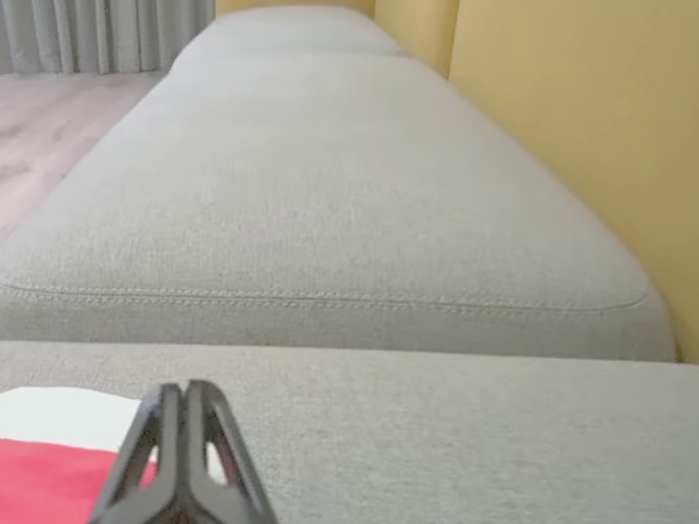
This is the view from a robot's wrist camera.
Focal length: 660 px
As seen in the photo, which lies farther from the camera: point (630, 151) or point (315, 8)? Point (315, 8)
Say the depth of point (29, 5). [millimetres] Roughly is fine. 3227 mm
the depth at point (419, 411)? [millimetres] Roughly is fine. 304 mm
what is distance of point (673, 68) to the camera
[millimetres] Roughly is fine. 643 mm
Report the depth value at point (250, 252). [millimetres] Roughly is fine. 516 mm
